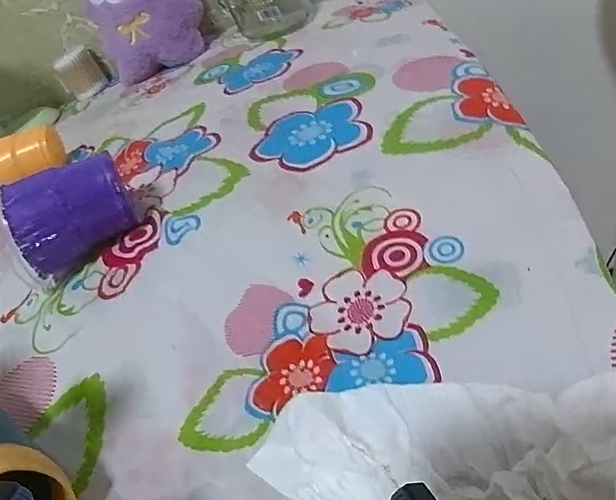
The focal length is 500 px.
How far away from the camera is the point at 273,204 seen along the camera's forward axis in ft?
0.884

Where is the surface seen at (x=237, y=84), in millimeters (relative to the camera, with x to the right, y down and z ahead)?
(-59, -154, 443)

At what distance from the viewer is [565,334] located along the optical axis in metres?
0.157

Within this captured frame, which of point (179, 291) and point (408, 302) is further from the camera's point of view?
point (179, 291)

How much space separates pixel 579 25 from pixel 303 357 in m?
0.706

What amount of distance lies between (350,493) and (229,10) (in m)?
0.525

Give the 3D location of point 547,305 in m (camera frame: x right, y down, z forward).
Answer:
(0.088, 0.016, 0.169)

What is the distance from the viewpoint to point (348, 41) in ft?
1.430

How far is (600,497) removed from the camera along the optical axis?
10.8 centimetres

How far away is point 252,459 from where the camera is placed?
0.156m

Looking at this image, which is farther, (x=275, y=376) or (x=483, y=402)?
(x=275, y=376)

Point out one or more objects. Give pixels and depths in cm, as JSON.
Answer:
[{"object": "tissue", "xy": [483, 481], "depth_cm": 12.5}]

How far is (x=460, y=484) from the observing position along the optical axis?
127mm

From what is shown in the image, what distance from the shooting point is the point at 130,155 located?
1.324ft

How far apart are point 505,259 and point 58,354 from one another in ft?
0.731

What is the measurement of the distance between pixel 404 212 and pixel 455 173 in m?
0.037

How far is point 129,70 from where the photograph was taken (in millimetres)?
584

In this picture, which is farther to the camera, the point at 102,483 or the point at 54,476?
the point at 102,483
